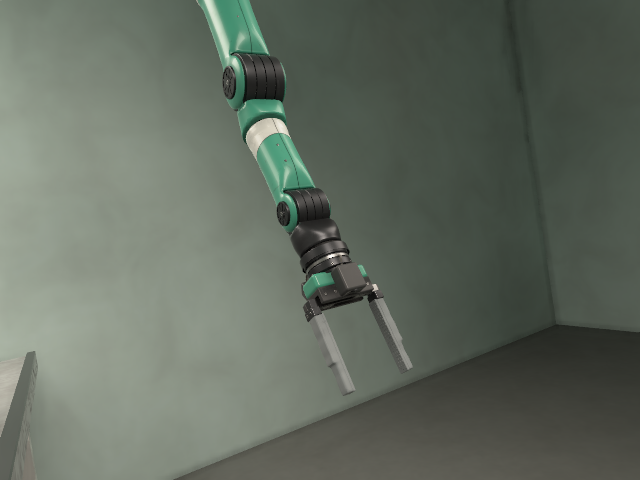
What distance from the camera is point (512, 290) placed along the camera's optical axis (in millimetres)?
3602

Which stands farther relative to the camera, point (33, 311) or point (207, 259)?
point (207, 259)

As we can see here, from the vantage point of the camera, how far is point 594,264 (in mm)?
3523

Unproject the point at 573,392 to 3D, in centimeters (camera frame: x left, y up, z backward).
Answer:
(-138.8, -83.5, -249.0)

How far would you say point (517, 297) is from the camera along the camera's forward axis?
11.903 ft

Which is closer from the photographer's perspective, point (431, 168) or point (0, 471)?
point (0, 471)

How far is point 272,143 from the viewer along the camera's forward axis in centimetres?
67.3

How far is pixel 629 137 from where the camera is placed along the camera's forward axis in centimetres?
319.4

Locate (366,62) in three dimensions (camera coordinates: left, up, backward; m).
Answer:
(-0.307, 1.172, -3.003)

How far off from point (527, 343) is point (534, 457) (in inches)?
66.57

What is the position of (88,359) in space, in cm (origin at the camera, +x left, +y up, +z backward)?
(105.3, -54.3, -206.8)

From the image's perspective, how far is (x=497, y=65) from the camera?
3692 mm

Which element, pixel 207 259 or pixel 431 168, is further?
pixel 431 168

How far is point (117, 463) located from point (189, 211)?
1233 mm

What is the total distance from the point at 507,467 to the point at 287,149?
1.815m

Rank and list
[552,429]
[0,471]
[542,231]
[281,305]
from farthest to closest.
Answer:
[542,231] → [281,305] → [552,429] → [0,471]

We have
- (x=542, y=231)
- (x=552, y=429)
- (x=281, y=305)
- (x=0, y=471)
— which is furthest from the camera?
(x=542, y=231)

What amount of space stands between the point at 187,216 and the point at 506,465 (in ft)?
6.093

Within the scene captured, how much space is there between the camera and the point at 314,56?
9.182 feet

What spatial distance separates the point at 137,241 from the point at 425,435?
67.38 inches

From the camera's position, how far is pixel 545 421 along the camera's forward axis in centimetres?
221.7

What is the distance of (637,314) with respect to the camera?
3312 mm

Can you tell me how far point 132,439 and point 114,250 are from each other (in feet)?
2.931
